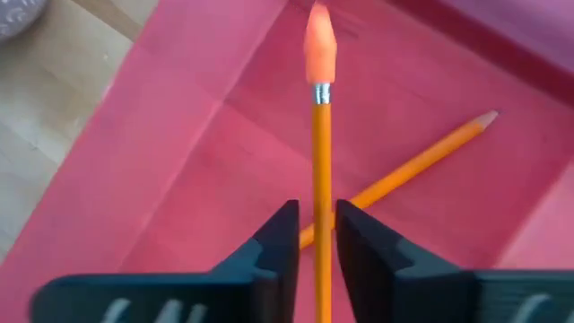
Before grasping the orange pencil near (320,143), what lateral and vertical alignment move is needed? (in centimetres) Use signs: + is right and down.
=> [-0.1, -2.8]
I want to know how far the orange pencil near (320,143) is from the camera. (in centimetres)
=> 9.5
